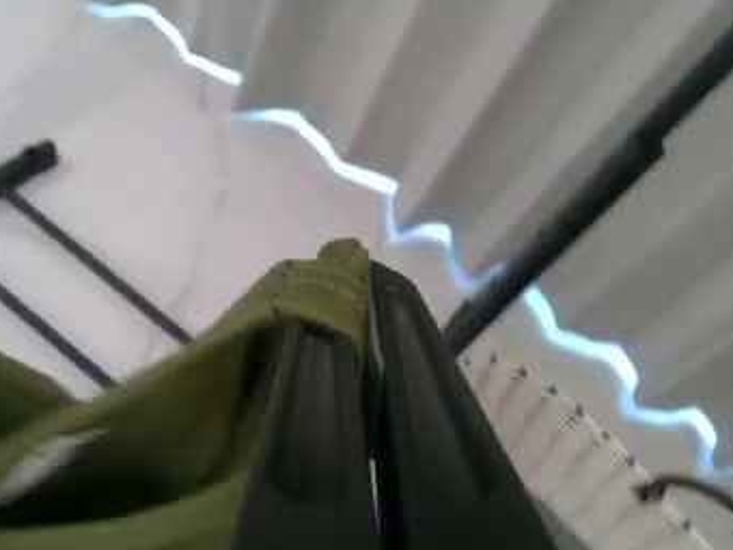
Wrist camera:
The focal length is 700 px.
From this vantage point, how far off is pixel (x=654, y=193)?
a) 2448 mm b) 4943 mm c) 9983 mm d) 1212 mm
d
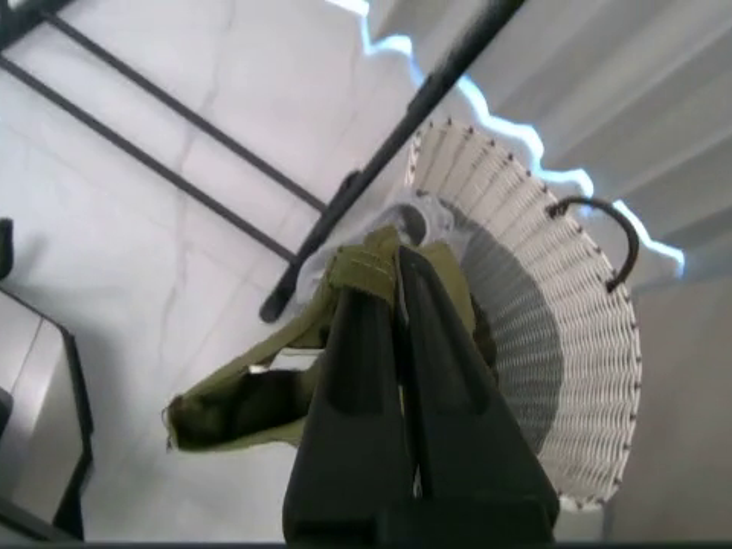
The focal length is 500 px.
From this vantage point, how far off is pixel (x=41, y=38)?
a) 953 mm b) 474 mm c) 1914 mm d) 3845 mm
a
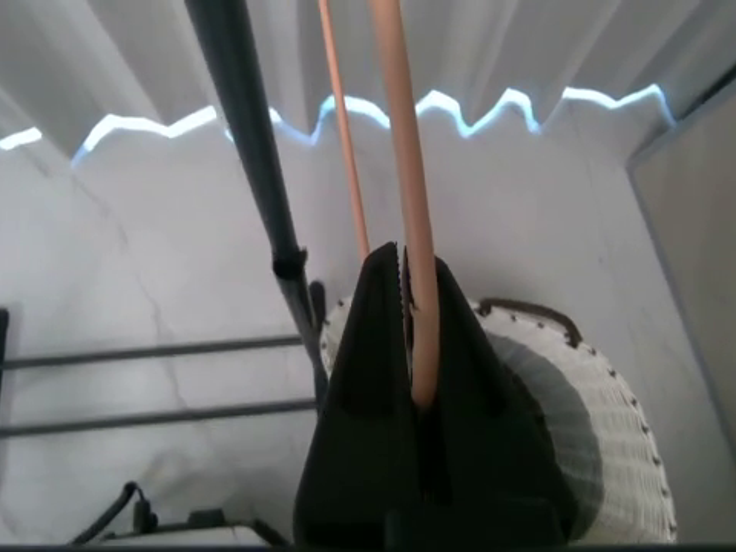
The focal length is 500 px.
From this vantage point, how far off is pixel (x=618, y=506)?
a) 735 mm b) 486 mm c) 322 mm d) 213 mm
a
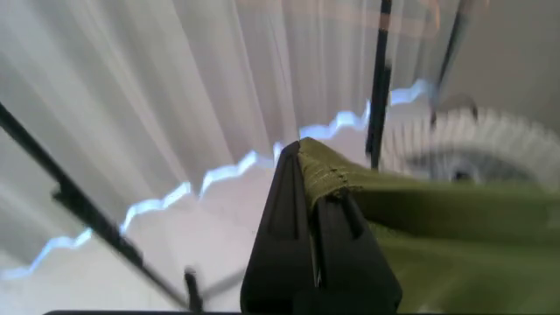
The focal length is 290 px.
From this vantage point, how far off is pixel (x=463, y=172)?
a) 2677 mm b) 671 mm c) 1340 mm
b
